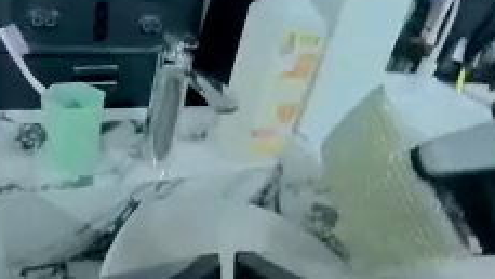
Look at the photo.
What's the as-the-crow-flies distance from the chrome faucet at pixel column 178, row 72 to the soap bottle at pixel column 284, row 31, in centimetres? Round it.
14cm
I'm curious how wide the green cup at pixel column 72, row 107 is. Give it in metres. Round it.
0.06m
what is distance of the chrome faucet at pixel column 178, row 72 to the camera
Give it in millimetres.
370mm
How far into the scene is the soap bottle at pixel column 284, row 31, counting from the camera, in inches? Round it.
15in
